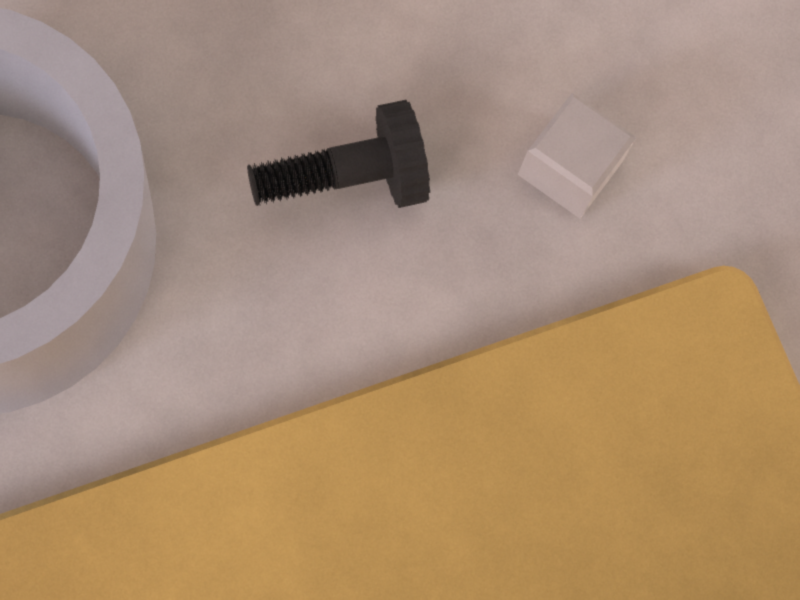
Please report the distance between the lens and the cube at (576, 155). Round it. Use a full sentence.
Along the camera's viewing axis, the cube at (576, 155) is 46cm out.

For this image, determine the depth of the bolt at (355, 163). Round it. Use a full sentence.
The bolt at (355, 163) lies at roughly 45cm from the camera.

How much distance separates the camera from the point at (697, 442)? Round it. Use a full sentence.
From where the picture was taken, the point at (697, 442) is about 45cm away.

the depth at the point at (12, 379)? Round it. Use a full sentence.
The point at (12, 379) sits 42cm from the camera.

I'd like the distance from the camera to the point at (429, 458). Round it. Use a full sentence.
Looking through the camera, the point at (429, 458) is about 44cm away.

